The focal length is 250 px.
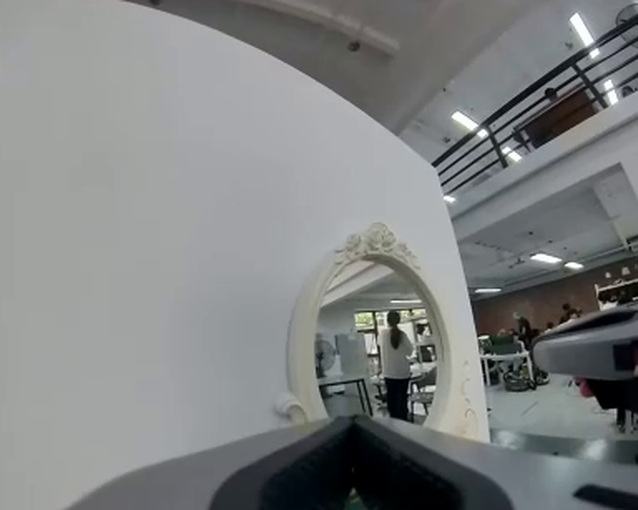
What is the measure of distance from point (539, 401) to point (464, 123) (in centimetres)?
581.9

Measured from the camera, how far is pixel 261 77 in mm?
840

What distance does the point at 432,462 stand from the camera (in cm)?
5.3

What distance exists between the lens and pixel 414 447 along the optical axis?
64 millimetres

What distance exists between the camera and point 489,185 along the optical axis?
2599 mm

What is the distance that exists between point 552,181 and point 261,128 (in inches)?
107.20

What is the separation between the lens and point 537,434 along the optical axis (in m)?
2.06

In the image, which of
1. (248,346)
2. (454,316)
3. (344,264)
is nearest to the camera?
(248,346)

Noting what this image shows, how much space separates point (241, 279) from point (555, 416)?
4.69m

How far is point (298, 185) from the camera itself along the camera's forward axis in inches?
28.37

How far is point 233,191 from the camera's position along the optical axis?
632mm

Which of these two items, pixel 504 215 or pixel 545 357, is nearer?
pixel 545 357

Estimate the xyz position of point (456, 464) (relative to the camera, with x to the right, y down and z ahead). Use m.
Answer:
(0.038, 0.059, 0.050)

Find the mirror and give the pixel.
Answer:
(391, 366)

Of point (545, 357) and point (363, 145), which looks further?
point (363, 145)

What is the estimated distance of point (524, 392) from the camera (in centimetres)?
362.8

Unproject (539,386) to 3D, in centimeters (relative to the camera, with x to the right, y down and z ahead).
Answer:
(468.3, 265.7, 368.0)

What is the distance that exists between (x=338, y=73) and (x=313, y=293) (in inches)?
187.10
